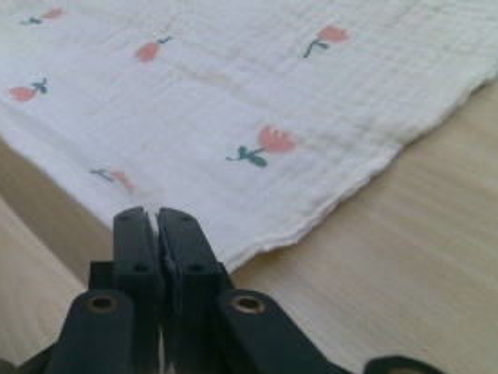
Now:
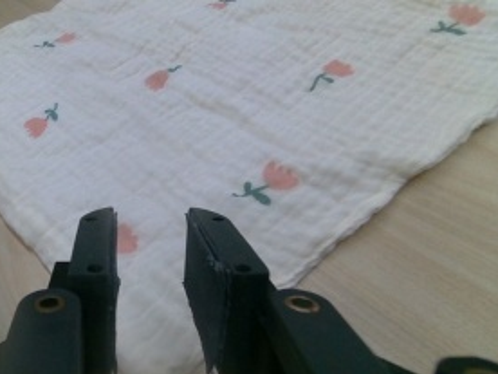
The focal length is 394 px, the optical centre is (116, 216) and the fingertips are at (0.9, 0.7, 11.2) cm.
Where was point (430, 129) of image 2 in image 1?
[428, 92]
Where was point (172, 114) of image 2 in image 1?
[163, 86]
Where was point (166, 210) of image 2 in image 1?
[159, 178]
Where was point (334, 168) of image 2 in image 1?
[331, 132]
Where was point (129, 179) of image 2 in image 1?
[120, 150]
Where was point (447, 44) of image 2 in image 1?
[444, 6]
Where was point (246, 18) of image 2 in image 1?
out of view
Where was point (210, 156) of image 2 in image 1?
[203, 125]
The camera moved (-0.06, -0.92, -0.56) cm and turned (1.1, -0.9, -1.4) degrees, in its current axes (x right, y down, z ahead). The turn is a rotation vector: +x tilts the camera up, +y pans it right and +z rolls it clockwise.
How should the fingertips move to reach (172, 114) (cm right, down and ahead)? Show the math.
Match in image 1: (163, 86)
Lens distortion: small
With the camera's turn undone = (163, 86) rotated by (-1.1, 0.9, 1.4) degrees = (172, 95)
Shift in y = 95 - 114 = -19 px
Pixels from centre = 95 - 216 = -121 px
Depth = (focal length * move down - pixels from centre * move ahead) / shift = (394 * (-0.92) - (-121) * (-0.56)) / (-19) = (-362.48 - 67.76) / (-19) = -430.24 / (-19) = 22.6 cm
Right of the camera = (x - centre x) * depth / focal length = (172 - 116) * 22.6 / 394 = 3.2 cm
Down from the camera = (y - centre y) * depth / focal length = (114 - 216) * 22.6 / 394 = -5.9 cm
Offset = (right, down, depth) - fingertips = (3.2, -5.9, 22.6) - (0.9, 0.7, 11.2) = (2.3, -6.6, 11.4) cm
Would the fingertips close on that exact spot? no
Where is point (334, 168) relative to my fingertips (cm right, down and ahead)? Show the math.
Match in image 1: (331, 132)
Lens distortion: small
With the camera's turn undone = (331, 132) rotated by (-1.1, 0.9, 1.4) degrees = (340, 145)
Shift in y = 145 - 168 = -23 px
Pixels from centre = 145 - 216 = -71 px
Depth = (focal length * move down - pixels from centre * move ahead) / shift = (394 * (-0.92) - (-71) * (-0.56)) / (-23) = (-362.48 - 39.76) / (-23) = -402.24 / (-23) = 17.5 cm
Right of the camera = (x - centre x) * depth / focal length = (334 - 116) * 17.5 / 394 = 9.7 cm
Down from the camera = (y - centre y) * depth / focal length = (168 - 216) * 17.5 / 394 = -2.1 cm
Offset = (right, down, depth) - fingertips = (9.7, -2.1, 17.5) - (0.9, 0.7, 11.2) = (8.8, -2.8, 6.3) cm
Would the fingertips close on that exact spot? no
